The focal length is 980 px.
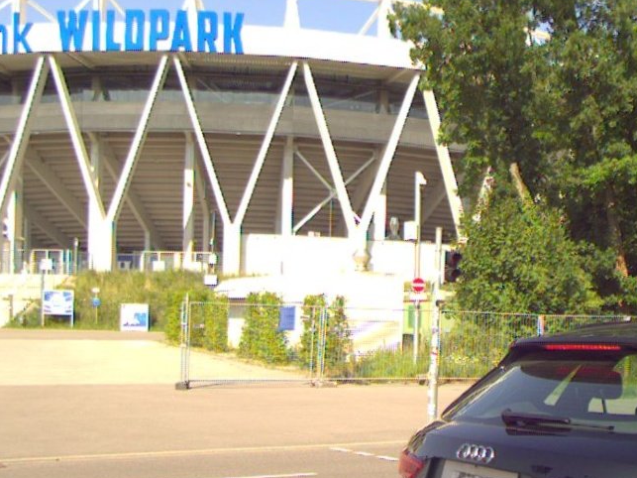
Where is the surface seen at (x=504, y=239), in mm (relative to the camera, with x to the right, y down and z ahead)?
(5842, 31, 30459)

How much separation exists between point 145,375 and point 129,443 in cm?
1064

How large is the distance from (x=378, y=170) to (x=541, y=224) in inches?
1956

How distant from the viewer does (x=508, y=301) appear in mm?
30092

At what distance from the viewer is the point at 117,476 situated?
10310mm

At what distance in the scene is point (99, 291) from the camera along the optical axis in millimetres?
65234

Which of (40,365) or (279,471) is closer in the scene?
(279,471)

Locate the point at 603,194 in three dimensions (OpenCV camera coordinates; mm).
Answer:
(9644, -1425, 32728)

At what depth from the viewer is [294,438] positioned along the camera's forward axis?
14.6m

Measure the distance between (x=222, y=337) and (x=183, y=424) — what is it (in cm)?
2330

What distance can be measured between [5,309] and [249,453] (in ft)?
175

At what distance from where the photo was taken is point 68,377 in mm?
23078

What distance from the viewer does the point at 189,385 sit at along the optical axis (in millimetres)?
22220

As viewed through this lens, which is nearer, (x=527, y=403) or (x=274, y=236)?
(x=527, y=403)

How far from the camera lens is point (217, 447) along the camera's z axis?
1352cm

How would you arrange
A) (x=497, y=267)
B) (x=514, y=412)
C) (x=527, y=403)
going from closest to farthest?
(x=514, y=412), (x=527, y=403), (x=497, y=267)

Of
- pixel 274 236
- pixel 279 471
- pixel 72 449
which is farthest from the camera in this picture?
pixel 274 236

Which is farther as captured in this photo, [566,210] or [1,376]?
[566,210]

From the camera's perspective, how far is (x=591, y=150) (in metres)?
33.1

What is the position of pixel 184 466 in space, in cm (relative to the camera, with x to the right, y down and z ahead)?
(-157, 256, 1134)

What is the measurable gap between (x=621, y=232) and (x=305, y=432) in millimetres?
20796

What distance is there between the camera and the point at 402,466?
3754 millimetres

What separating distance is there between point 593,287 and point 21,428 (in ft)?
83.9
